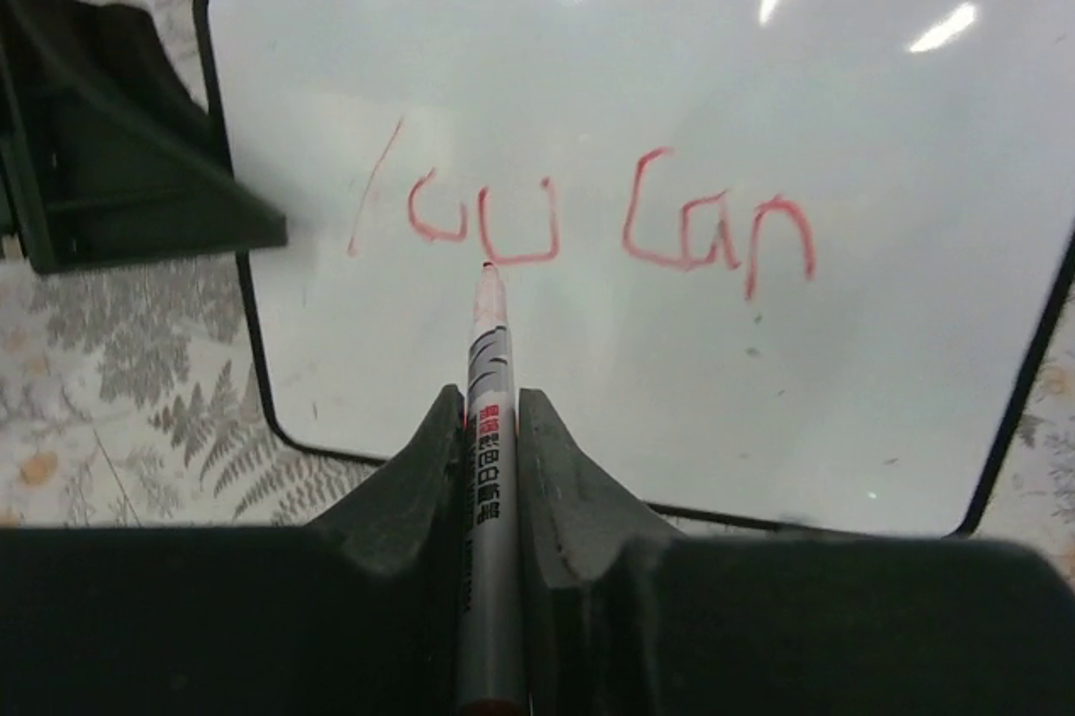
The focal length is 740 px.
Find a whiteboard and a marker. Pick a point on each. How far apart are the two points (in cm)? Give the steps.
Whiteboard: at (850, 121), depth ≈ 22.0 cm
Marker: at (485, 657), depth ≈ 8.1 cm
Gap in the image plane ≈ 14.4 cm
Depth gap = 22.0 − 8.1 = 13.9 cm
Total distance = √(gap in the image plane² + depth gap²) = √(14.4² + 13.9²) = 20.0 cm
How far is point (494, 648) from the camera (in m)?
0.082
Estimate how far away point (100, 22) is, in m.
0.283
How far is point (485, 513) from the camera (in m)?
0.105
